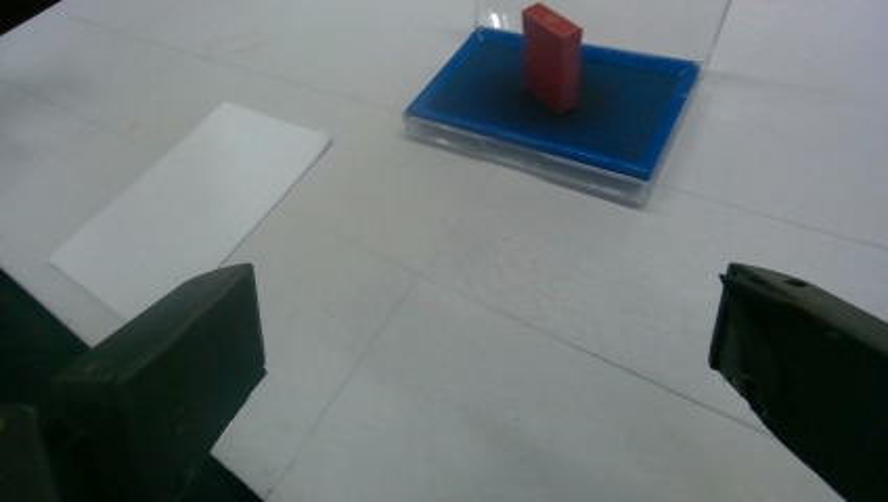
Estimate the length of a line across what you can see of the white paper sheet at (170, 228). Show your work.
Actual size ≈ 14.6 cm
Edges: (94, 296), (288, 124)
Size in the image = √((288 − 94)² + (296 − 124)²) = 259 px
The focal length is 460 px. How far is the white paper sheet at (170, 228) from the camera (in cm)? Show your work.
Depth = focal length × actual size ÷ size in the image = 460 × 14.6 ÷ 259 = 25.9 cm
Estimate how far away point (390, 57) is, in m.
0.32
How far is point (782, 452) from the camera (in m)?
0.15
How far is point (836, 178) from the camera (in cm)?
20.1
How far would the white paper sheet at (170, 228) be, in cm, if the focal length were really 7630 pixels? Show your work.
Depth = focal length × actual size ÷ size in the image = 7630 × 14.6 ÷ 259 = 430.1 cm
